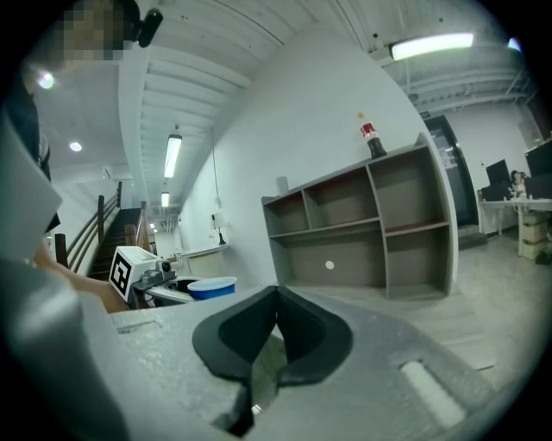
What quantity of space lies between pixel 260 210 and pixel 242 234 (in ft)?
1.261

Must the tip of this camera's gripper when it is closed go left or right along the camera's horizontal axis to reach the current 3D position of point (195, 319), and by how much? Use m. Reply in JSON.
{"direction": "left", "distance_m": 0.032}

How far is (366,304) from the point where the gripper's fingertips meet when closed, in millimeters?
568

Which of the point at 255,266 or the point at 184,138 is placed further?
the point at 184,138

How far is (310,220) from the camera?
0.624 meters

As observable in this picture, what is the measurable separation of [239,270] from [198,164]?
217.0 centimetres

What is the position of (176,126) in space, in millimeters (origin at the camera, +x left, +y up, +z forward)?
(1545, 1461, 1437)

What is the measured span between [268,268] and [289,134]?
105.2 centimetres

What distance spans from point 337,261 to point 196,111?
244.0 cm

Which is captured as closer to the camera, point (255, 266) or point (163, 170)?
point (255, 266)

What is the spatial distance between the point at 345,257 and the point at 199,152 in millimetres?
2904

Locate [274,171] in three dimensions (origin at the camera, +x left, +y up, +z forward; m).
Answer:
(0.015, 0.363, 0.927)

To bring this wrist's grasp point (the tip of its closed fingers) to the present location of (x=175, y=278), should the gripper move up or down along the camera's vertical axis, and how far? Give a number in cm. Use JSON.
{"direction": "down", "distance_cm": 5.9}

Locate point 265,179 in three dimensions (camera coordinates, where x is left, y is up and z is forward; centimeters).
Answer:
(9.2, 32.9, 100.5)

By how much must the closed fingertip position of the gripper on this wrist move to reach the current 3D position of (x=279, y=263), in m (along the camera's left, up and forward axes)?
(-0.028, -0.238, 0.740)

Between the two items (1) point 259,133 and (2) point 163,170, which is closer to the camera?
(1) point 259,133

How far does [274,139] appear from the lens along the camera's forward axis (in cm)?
89.9

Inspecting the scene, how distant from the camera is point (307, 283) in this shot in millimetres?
770

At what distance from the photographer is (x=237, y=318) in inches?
2.45

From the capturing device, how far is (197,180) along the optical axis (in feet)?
7.472

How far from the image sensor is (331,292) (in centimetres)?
59.8

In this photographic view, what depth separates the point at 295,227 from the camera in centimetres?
83.6

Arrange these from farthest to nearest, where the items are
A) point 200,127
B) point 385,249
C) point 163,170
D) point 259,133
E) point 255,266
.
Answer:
1. point 163,170
2. point 200,127
3. point 255,266
4. point 259,133
5. point 385,249

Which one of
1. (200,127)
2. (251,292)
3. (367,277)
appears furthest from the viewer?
(200,127)

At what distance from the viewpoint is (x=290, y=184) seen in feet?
2.764

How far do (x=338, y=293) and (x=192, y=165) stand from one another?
3.376 m

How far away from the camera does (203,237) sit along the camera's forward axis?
2.249 metres
